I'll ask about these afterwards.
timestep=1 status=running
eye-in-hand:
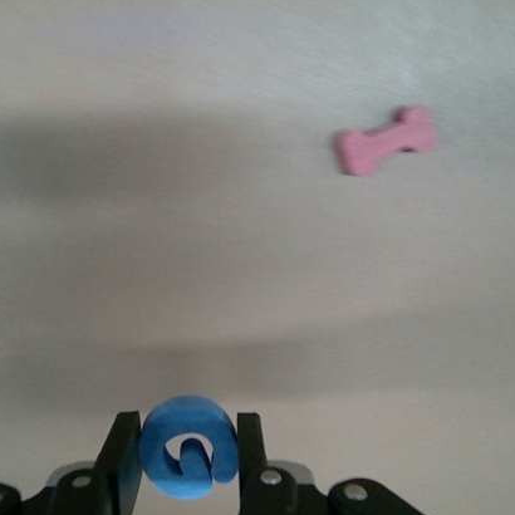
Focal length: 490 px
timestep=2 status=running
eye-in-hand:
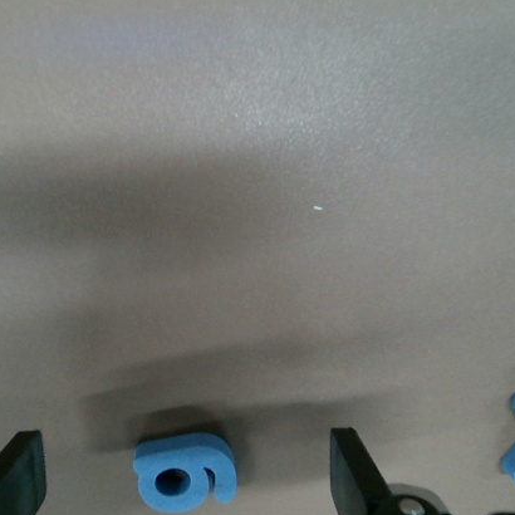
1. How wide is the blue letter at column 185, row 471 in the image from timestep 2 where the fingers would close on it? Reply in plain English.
I'd estimate 3.3 cm.
